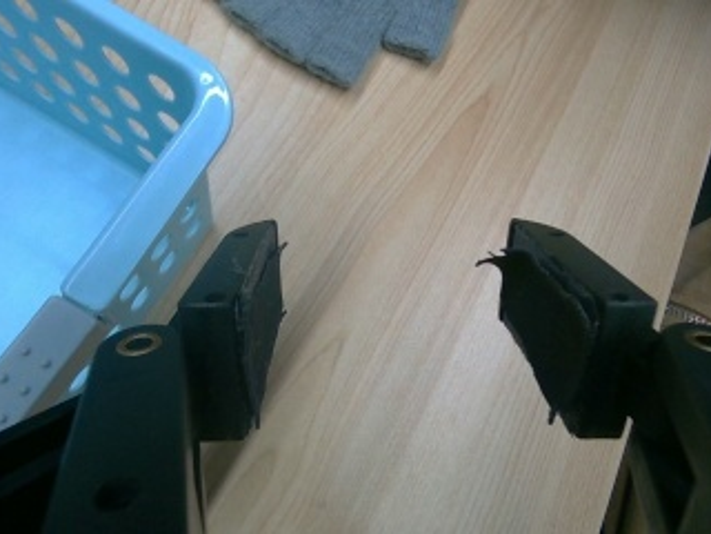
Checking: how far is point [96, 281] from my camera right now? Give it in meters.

Approximately 0.102 meters.

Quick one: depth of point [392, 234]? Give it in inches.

About 8.2 inches from the camera.

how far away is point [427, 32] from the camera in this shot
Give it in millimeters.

236 millimeters or so.

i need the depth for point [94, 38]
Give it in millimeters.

That's 129 millimeters.

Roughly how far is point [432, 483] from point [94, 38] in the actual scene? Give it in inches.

Close to 7.1 inches.

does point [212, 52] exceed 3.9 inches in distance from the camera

yes

